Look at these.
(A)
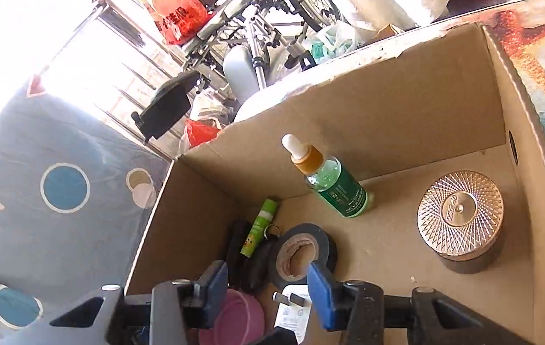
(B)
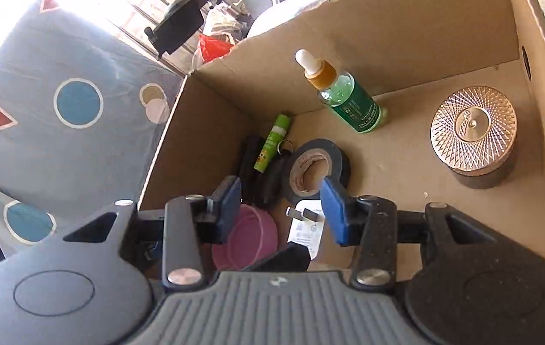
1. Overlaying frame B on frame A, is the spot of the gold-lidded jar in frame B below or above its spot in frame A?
above
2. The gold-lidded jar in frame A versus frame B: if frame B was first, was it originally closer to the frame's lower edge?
no
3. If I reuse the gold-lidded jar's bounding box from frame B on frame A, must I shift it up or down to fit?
down
